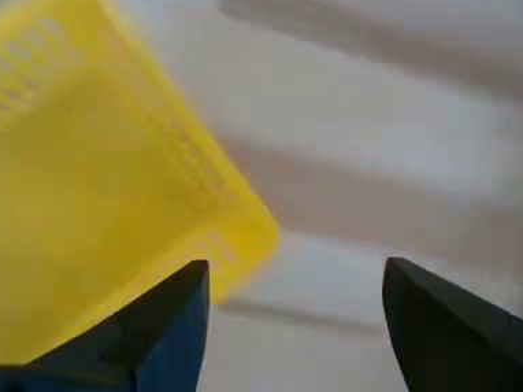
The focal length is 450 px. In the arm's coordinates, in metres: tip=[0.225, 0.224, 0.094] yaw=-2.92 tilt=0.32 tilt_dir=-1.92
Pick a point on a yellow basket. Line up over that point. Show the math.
Yellow basket: pixel (26, 180)
Spot straight below the gripper: (240, 221)
Error right in the picture ≈ -0.094 m
Error up in the picture ≈ 0.020 m
Picture right, in the arm's axes = (cos(yaw), sin(yaw)) = (cos(-2.92), sin(-2.92)) = (-0.976, -0.220)
Picture up, in the arm's axes = (-sin(yaw), cos(yaw)) = (0.220, -0.976)
Move = error right × picture right + error up × picture up = -0.094 × (-0.976, -0.220) + 0.020 × (0.220, -0.976) = (0.096, 0.001) m
New position = tip + move = (0.225, 0.224) + (0.096, 0.001) = (0.321, 0.225) m
Length of the move = √(0.096² + 0.001²) = 0.096 m
Lined up already (within 0.02 m)? 0.096 ≥ 0.02, so no
